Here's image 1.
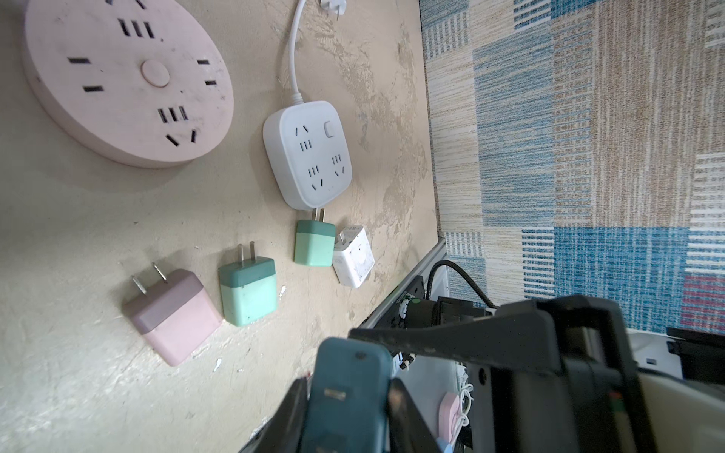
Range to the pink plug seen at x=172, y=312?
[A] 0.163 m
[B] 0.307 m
A
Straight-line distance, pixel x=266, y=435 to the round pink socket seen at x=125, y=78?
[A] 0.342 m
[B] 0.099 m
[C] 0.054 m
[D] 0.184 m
D
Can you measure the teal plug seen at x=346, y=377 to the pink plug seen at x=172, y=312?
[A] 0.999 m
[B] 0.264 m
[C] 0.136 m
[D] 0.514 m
C
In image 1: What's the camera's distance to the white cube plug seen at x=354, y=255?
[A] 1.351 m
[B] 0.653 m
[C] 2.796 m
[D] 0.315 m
D
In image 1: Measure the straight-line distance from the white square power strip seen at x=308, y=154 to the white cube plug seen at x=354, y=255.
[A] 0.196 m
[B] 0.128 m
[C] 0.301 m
B
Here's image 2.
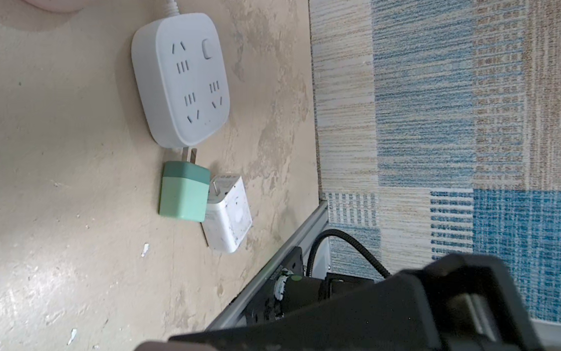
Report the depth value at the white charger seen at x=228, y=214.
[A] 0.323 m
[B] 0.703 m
A
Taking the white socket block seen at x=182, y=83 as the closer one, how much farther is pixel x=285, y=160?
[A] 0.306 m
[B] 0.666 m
A
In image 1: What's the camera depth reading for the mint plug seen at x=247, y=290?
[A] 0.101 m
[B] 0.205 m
B
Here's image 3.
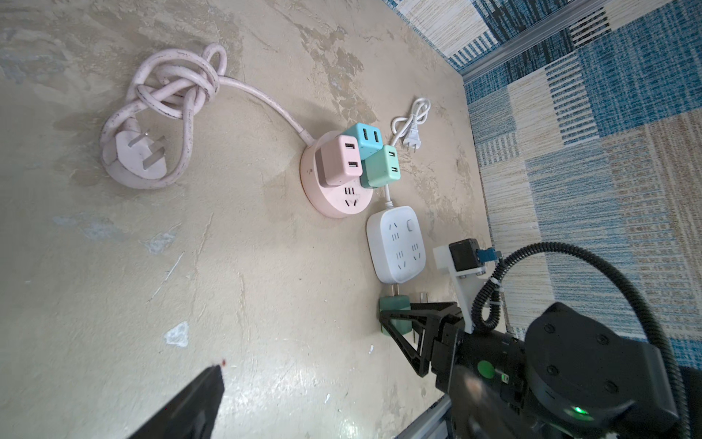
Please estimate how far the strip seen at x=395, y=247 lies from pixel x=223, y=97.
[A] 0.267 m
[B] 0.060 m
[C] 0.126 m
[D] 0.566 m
A
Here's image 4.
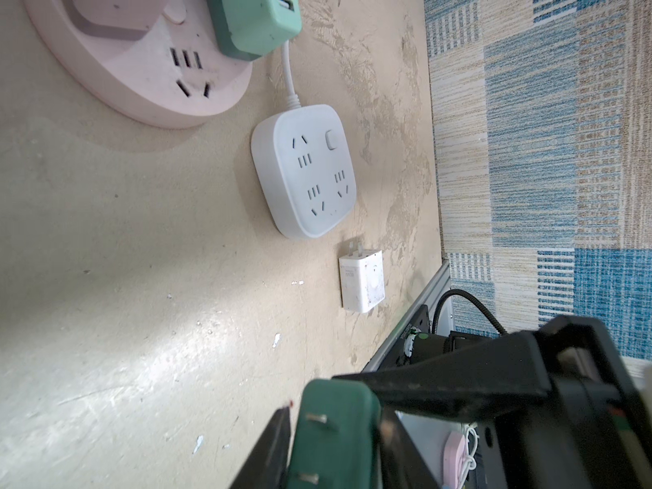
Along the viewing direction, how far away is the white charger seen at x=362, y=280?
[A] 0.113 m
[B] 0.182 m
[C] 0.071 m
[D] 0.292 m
D
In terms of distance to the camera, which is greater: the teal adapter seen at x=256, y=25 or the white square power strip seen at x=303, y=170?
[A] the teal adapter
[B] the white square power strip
B
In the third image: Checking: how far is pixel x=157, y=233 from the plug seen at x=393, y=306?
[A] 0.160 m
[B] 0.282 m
B
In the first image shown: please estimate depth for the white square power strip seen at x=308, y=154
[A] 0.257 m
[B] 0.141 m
A
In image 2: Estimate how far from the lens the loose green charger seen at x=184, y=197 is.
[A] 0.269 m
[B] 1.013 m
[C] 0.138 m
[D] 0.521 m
A
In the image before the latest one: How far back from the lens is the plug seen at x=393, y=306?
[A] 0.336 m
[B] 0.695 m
A
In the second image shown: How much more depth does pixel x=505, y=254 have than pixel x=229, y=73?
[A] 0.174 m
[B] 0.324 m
B
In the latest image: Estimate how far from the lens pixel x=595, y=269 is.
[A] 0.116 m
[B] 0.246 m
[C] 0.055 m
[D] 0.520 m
D
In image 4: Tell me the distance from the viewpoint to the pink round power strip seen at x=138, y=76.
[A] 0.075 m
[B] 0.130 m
B
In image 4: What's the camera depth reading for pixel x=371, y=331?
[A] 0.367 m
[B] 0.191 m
A
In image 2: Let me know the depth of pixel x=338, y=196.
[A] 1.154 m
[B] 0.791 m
B
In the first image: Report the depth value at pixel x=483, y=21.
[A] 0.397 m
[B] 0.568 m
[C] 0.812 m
B
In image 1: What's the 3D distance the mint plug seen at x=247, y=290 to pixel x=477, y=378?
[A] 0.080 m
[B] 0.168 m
B
